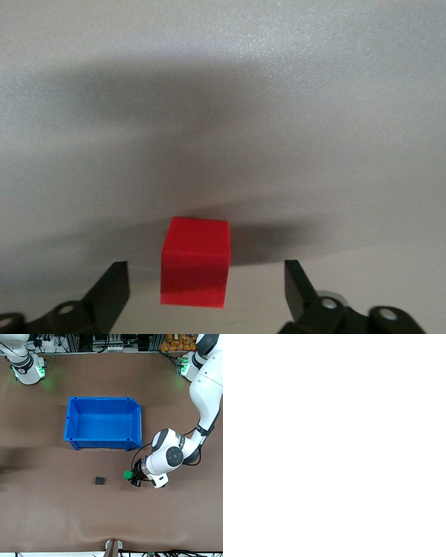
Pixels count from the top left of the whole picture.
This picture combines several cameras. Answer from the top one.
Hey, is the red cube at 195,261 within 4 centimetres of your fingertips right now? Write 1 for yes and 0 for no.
1
